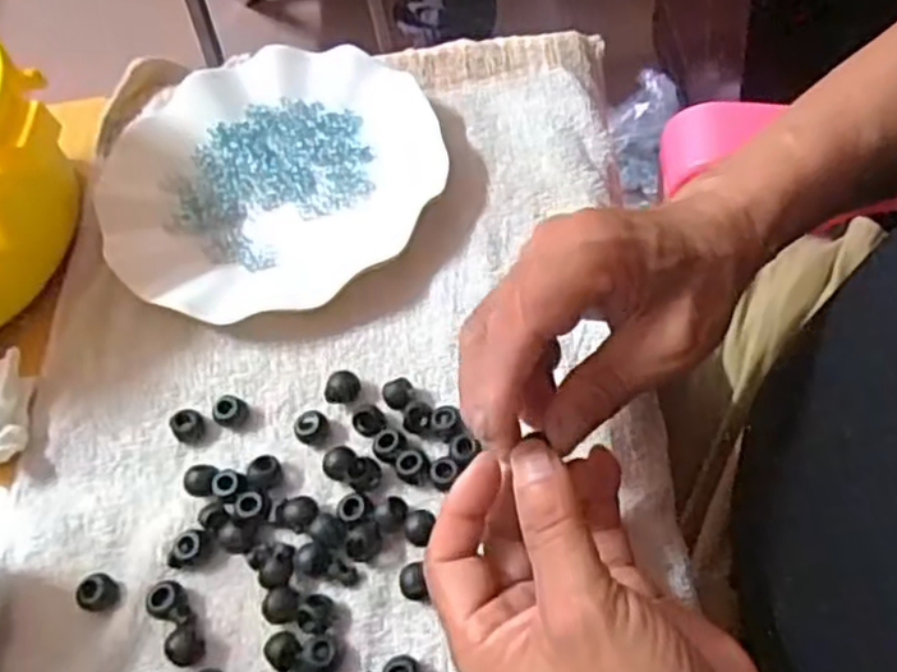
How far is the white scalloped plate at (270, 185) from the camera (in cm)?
48.1
